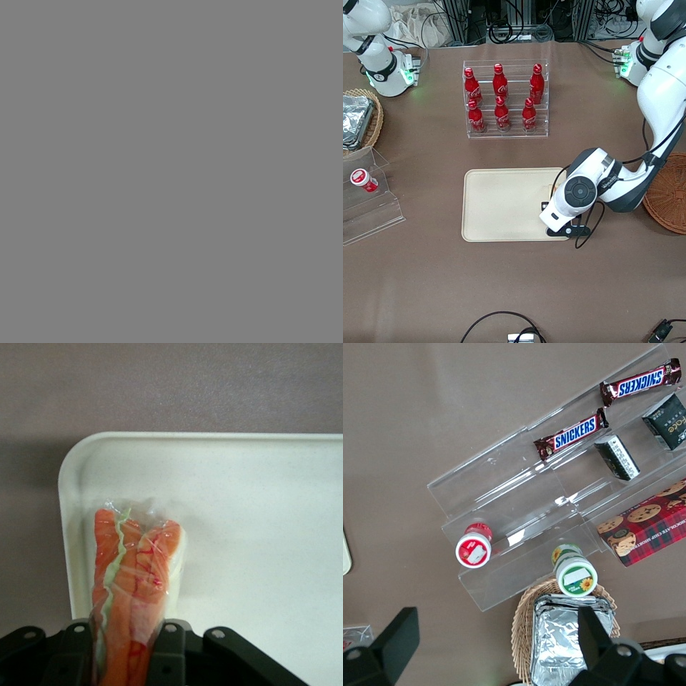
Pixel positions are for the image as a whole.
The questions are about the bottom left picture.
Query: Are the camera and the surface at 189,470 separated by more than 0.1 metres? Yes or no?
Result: Yes
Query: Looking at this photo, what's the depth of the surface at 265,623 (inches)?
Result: Approximately 8.9 inches.
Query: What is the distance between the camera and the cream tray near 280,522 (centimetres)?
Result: That's 20.3 centimetres.
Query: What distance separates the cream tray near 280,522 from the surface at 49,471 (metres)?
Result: Best guess: 0.165 metres.
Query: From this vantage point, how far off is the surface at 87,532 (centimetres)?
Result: That's 19.1 centimetres.
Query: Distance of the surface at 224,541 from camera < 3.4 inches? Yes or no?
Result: No
